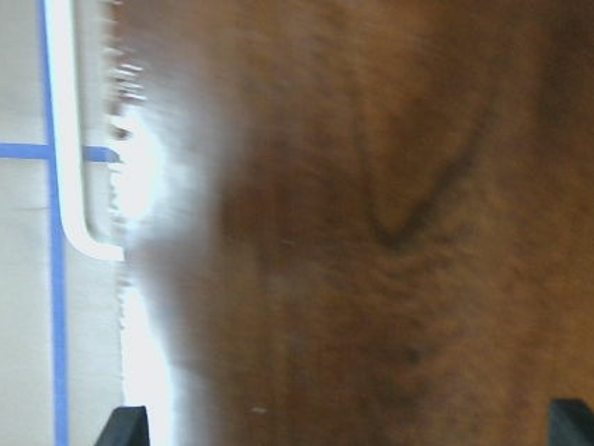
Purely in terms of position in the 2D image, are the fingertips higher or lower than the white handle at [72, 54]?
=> Lower.
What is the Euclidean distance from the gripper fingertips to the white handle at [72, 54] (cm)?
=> 34.8 cm.
